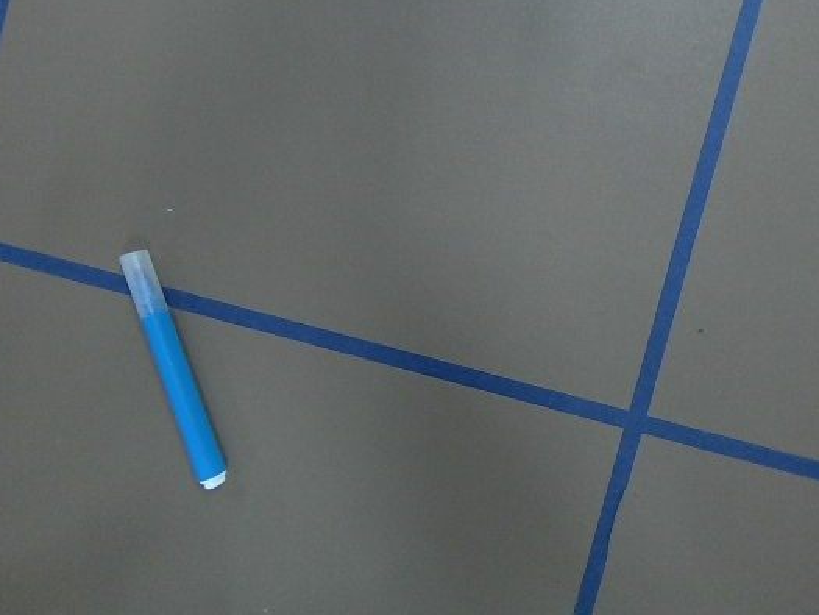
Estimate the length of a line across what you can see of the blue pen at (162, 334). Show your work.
Real size ≈ 13.3 cm
Edge pixels: (133, 251), (215, 485)
Apparent size = sqrt((215 - 133)^2 + (485 - 251)^2) = 248 px
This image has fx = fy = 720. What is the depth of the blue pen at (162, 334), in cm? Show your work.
Depth = focal length * real size / apparent size = 720 * 13.3 / 248 = 38.6 cm
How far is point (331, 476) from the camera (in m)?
0.395
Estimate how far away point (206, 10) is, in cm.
39.6
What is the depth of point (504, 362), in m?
0.394
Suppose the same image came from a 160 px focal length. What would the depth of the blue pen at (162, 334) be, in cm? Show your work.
Depth = focal length * real size / apparent size = 160 * 13.3 / 248 = 8.6 cm
